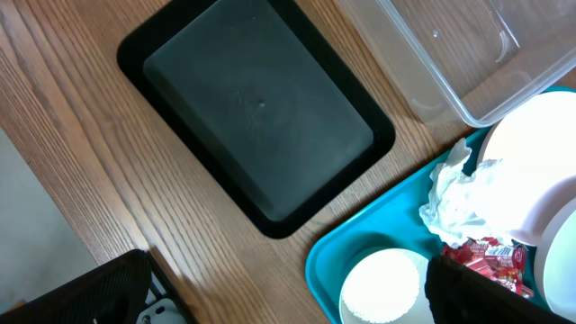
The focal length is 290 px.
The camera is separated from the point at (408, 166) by 36 centimeters.
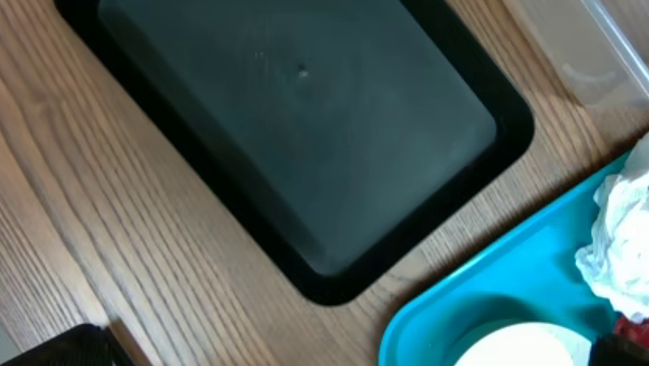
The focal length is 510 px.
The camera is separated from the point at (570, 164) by 35 centimeters.
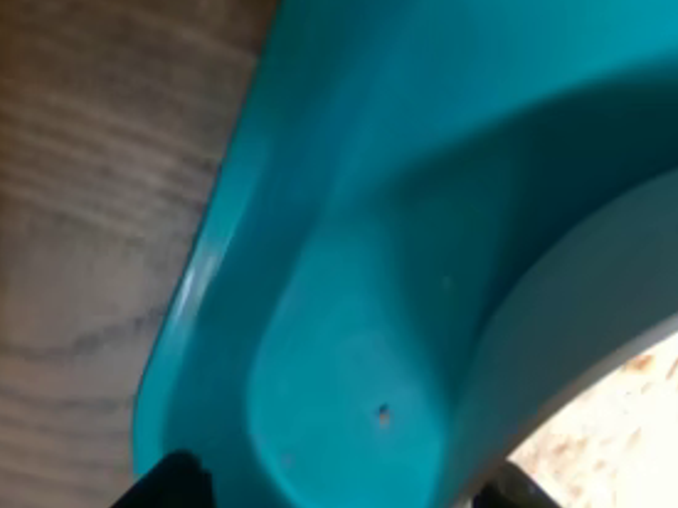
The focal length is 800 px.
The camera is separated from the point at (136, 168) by 12 centimeters.
